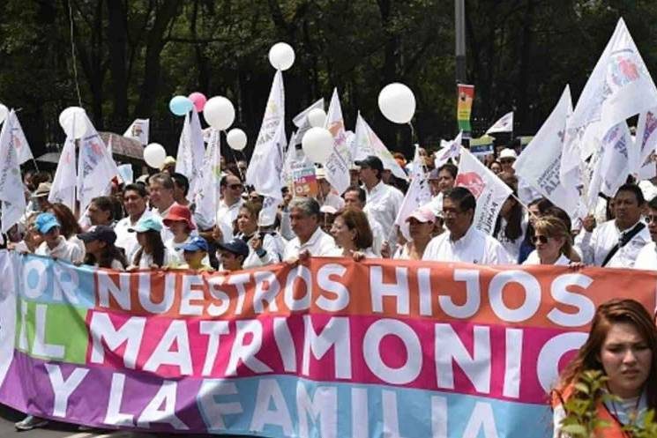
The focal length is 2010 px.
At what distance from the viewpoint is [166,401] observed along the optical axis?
42.2ft

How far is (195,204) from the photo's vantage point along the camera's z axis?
19111 millimetres

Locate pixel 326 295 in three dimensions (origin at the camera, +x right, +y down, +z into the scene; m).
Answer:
(-0.01, 0.45, 11.79)

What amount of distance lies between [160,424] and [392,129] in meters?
52.2

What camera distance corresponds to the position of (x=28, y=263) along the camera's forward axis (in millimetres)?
14541

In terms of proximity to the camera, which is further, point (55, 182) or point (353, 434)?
point (55, 182)

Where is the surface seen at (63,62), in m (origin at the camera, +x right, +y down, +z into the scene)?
(-8.07, -4.79, 61.27)

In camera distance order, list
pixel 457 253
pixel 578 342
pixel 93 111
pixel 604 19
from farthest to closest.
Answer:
pixel 604 19 → pixel 93 111 → pixel 457 253 → pixel 578 342

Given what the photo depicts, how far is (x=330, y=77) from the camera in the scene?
6889 centimetres

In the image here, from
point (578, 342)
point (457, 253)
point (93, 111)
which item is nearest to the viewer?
point (578, 342)

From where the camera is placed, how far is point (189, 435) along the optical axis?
507 inches

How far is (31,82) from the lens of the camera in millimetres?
53400

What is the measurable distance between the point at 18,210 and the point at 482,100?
59.6 metres

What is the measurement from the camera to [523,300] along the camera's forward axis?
35.1 ft

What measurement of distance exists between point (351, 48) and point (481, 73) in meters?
14.9

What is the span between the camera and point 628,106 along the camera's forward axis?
13.7 metres

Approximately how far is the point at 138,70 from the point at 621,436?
69788 mm

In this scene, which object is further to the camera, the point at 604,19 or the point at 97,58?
the point at 604,19

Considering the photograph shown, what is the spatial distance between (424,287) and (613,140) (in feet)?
12.1

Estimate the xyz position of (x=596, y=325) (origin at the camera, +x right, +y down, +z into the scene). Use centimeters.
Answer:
(83, 33, 620)

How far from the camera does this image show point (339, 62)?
61.9 meters

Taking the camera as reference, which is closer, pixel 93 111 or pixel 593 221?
pixel 593 221

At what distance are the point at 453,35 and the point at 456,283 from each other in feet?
174
